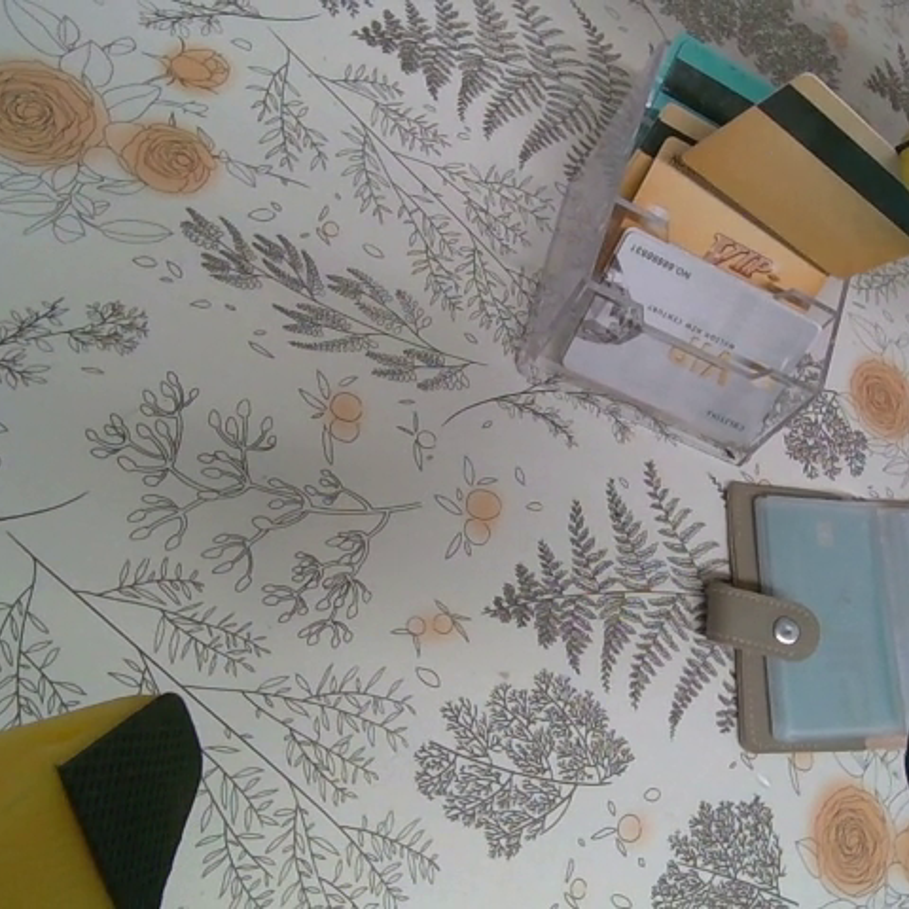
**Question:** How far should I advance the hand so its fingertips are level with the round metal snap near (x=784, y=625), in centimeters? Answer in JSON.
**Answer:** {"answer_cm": 14.7}

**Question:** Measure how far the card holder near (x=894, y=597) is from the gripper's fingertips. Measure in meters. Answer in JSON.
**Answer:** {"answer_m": 0.265}

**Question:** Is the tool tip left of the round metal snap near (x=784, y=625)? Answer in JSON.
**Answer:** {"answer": true}

